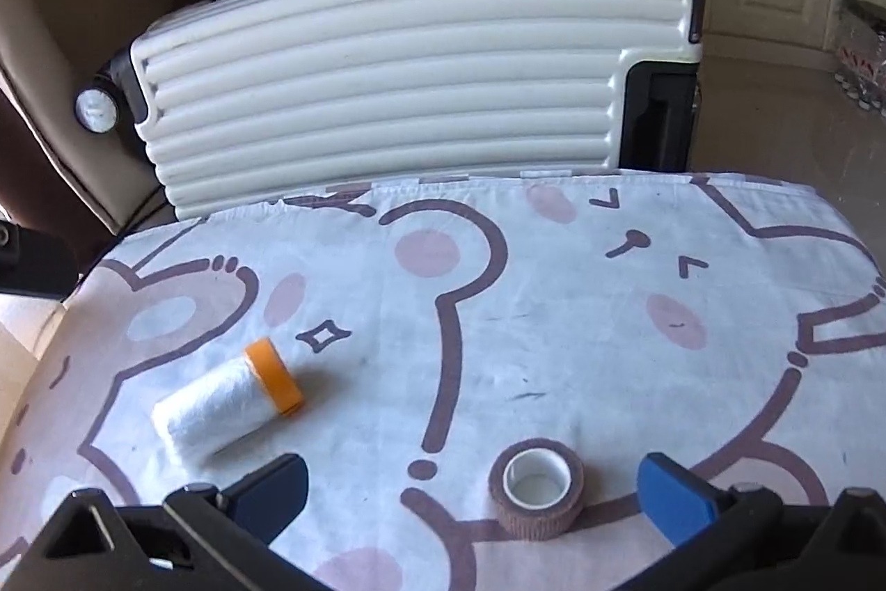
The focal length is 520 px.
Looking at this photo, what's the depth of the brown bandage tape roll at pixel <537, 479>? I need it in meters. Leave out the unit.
0.226
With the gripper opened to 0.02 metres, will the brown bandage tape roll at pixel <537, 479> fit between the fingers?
no
